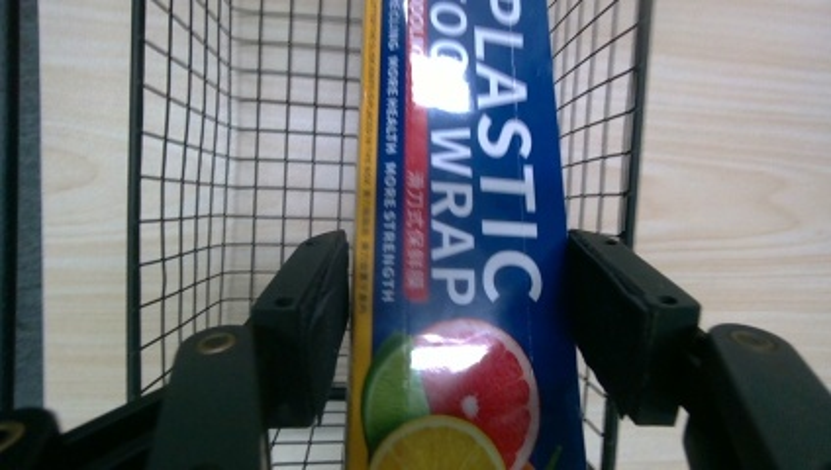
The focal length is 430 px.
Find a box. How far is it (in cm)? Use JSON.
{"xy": [465, 400], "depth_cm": 7.6}
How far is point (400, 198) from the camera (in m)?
0.09
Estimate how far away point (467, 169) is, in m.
0.09
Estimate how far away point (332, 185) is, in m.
0.20
